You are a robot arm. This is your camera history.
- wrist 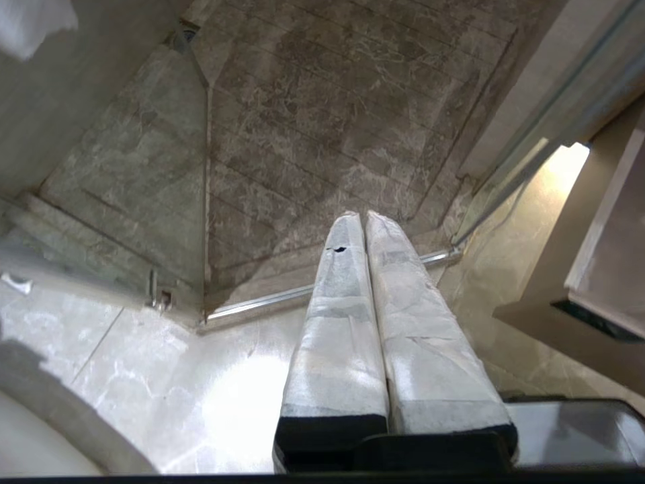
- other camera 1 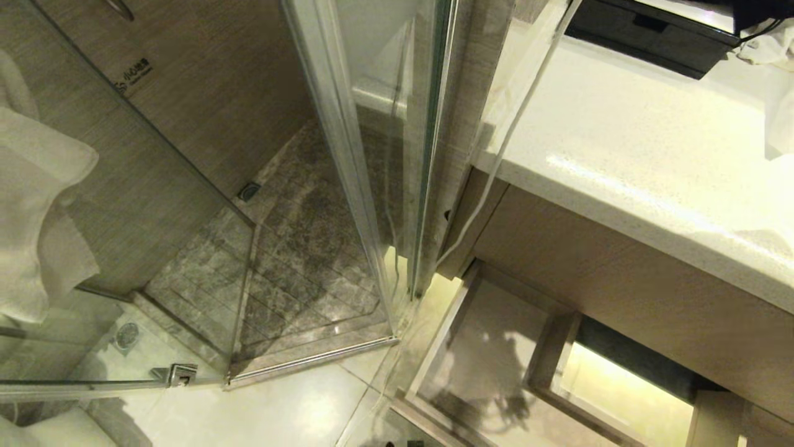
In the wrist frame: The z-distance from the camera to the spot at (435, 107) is 41.1 inches.
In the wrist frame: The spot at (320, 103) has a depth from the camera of 41.3 inches.
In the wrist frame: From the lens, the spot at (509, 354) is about 36.0 inches away.
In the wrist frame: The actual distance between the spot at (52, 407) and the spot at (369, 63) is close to 41.0 inches.
